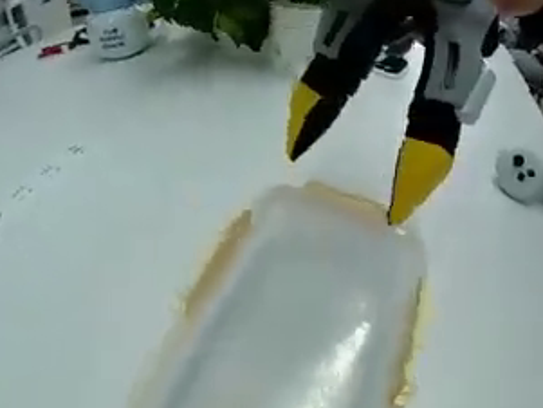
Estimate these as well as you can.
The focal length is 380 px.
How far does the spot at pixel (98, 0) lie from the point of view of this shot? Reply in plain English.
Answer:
Measured from the camera, the spot at pixel (98, 0) is 57.6 centimeters away.
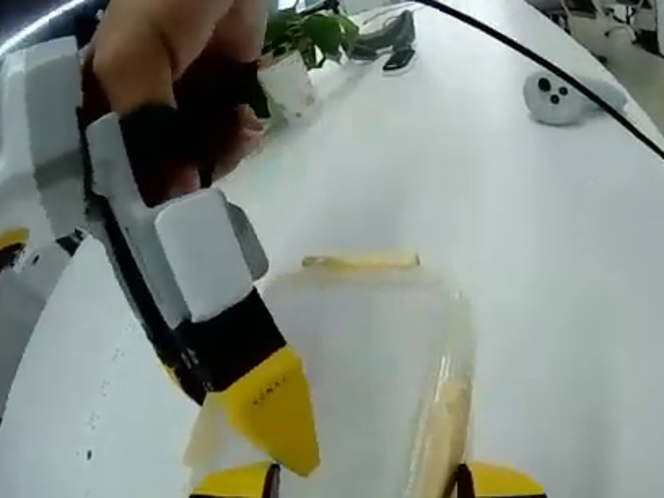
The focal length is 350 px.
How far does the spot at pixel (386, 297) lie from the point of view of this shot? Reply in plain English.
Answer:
Measured from the camera, the spot at pixel (386, 297) is 23.9 centimeters away.
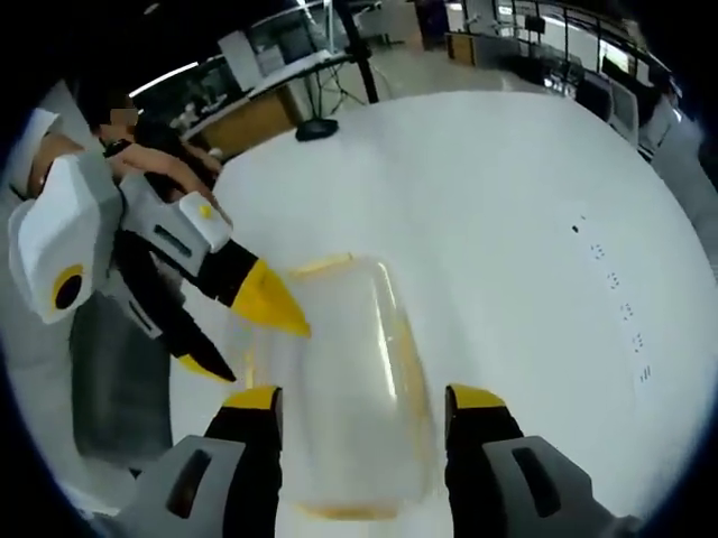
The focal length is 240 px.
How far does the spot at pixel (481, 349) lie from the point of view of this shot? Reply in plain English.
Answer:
Measured from the camera, the spot at pixel (481, 349) is 18.3 centimeters away.
